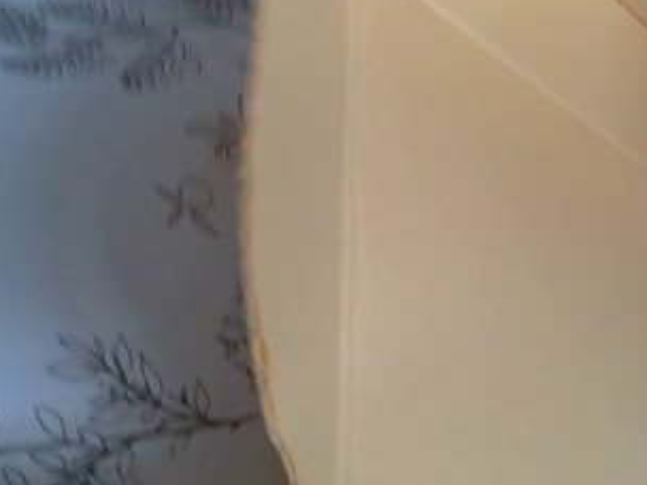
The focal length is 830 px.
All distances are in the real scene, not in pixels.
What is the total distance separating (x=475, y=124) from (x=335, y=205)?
0.140 ft

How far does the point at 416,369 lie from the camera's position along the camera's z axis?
128 millimetres

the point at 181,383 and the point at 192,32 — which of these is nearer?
the point at 181,383

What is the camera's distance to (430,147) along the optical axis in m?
0.145

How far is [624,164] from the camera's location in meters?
0.188

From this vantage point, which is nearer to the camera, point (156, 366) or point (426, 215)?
point (156, 366)

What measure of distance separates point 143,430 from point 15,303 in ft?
0.078

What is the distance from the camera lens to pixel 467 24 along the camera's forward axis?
161 millimetres

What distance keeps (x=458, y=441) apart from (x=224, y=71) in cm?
7.4

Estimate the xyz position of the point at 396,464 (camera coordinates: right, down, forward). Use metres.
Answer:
(0.011, 0.033, 0.120)

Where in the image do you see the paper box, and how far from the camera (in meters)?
(545, 364), 0.150 meters

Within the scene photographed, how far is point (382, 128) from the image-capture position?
138mm

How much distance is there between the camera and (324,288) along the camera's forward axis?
0.392 ft

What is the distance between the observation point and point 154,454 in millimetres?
111

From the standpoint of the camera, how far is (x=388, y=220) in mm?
133

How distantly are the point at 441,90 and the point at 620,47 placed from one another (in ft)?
0.226

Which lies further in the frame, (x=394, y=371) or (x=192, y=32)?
(x=192, y=32)

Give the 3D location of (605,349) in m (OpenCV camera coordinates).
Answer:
(0.056, 0.022, 0.164)
